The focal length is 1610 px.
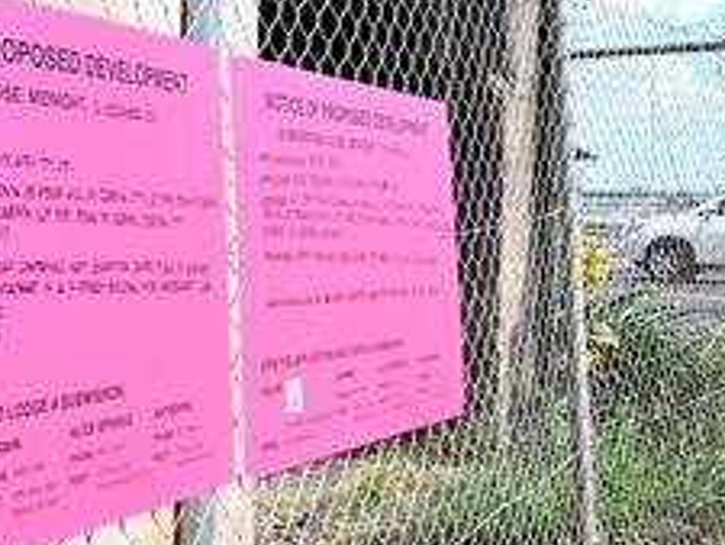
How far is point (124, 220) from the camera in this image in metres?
2.47

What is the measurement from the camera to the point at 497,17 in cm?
562

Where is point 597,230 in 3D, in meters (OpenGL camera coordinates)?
(0.81, 0.14, -5.46)

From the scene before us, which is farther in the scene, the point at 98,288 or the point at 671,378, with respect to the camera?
the point at 671,378

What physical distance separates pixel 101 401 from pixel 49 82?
473 mm

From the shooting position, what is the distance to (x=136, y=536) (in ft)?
13.3

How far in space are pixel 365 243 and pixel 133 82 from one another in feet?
3.07

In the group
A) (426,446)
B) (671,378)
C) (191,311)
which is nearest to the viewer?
(191,311)

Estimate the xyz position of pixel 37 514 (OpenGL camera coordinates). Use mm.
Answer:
(-446, -335, -2280)

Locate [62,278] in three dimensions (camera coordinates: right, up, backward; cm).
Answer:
(-42, -1, -232)

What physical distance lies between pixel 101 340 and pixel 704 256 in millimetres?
4555

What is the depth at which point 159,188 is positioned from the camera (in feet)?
8.40

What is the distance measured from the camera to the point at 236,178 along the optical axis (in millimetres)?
2909

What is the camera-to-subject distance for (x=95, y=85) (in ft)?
7.84

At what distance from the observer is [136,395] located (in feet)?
8.24

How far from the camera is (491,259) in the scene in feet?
18.7

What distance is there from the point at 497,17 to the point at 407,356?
2.37 metres

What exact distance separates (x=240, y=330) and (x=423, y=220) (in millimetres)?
777

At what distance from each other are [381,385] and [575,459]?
1.13 m

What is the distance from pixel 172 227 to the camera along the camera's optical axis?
8.58 feet

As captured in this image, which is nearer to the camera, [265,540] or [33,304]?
[33,304]

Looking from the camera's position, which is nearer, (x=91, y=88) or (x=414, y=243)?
(x=91, y=88)

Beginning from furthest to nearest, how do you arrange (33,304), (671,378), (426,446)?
(671,378)
(426,446)
(33,304)
